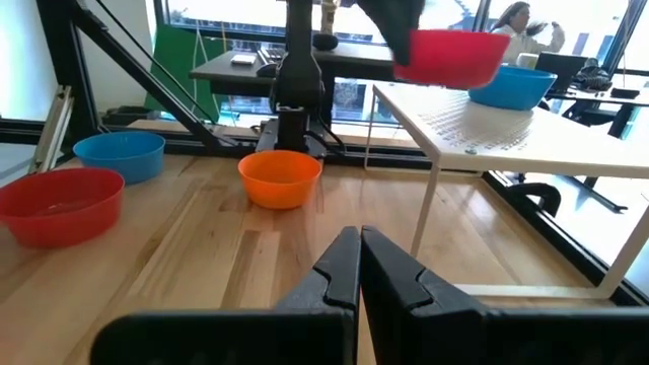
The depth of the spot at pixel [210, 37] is 299cm.
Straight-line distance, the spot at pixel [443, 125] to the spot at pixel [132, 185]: 44cm.
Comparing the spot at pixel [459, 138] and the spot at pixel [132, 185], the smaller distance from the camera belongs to the spot at pixel [459, 138].
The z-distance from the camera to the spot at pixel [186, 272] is 33cm.
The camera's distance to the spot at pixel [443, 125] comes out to 35cm.
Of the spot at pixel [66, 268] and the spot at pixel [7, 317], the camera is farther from the spot at pixel [66, 268].
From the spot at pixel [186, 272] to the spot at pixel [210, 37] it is 315cm.
